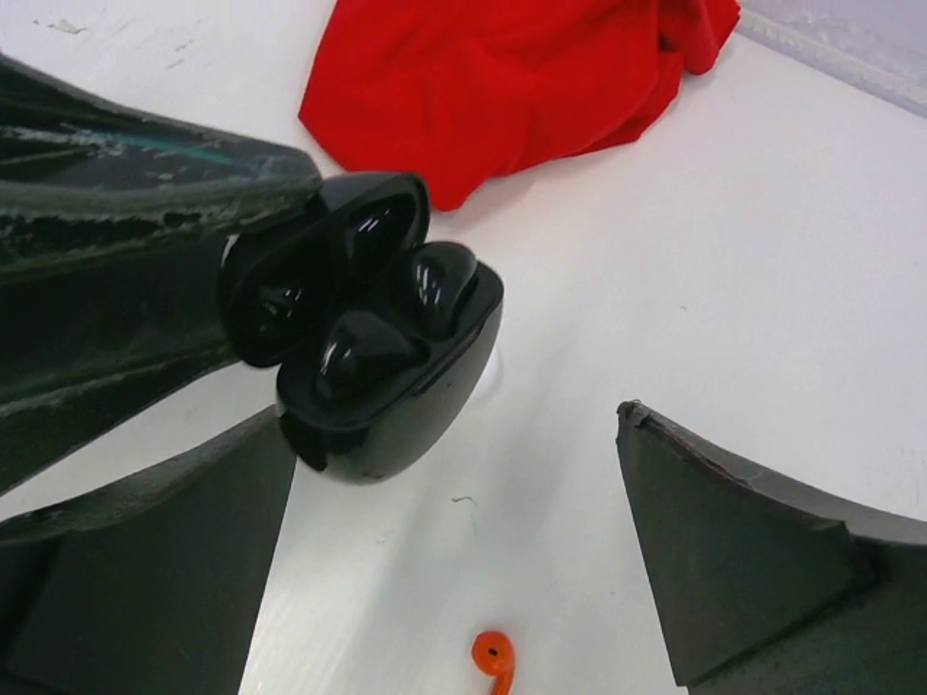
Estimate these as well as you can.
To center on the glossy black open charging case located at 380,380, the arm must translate left.
